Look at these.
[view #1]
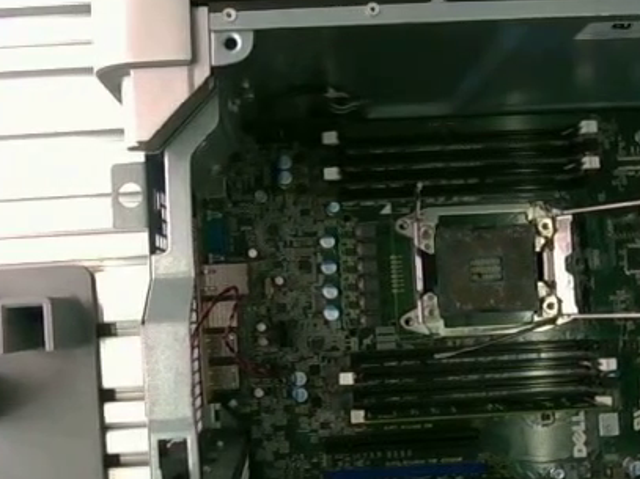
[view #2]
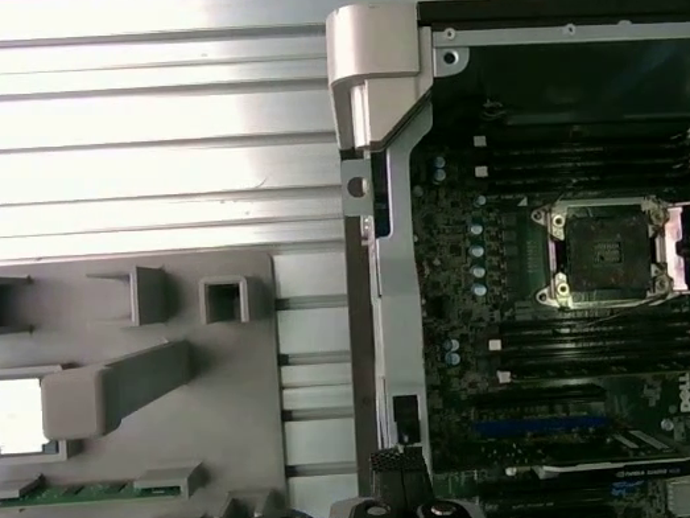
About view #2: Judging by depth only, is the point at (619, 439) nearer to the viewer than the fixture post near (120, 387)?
No
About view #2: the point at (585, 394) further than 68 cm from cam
No
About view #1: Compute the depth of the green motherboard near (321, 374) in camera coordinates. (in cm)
35.5 cm from the camera.
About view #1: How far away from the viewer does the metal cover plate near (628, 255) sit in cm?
Roughly 37.2 cm.
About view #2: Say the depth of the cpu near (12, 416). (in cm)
It's roughly 35.7 cm from the lens.
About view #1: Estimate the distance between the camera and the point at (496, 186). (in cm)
That's 37.0 cm.
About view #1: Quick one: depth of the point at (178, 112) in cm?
It's 22.0 cm away.
